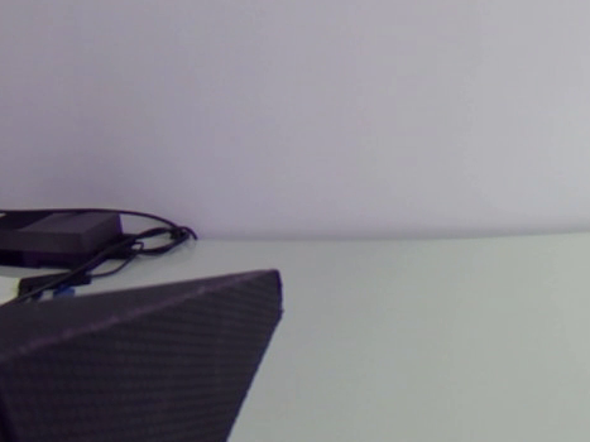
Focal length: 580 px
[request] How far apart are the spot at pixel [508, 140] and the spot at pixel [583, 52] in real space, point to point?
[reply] 16.0 centimeters
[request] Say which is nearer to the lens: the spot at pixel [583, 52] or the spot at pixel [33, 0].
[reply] the spot at pixel [583, 52]
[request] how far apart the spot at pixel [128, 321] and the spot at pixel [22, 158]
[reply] 105.7 centimeters
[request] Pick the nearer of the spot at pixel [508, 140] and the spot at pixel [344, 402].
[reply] the spot at pixel [344, 402]
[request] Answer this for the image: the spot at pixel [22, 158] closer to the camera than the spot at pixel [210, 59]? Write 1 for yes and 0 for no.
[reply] 0
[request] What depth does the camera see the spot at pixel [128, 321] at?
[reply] 7.1 centimeters
